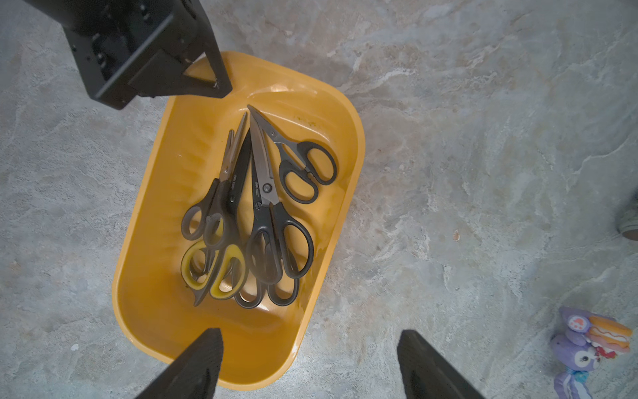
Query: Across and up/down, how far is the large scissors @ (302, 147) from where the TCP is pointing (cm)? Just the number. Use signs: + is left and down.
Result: 1.0, -3.7
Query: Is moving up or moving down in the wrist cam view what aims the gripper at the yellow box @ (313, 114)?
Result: up
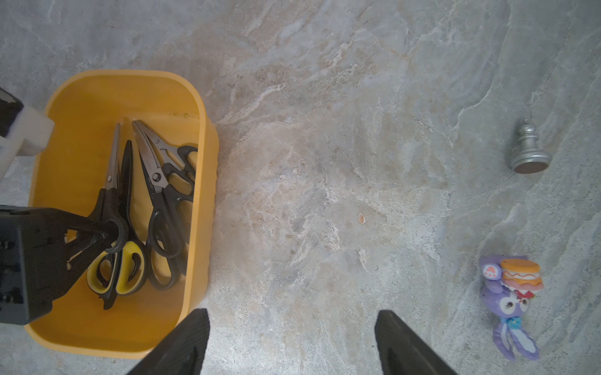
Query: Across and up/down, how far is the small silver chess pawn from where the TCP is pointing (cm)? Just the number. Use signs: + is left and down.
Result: -24.3, -2.5
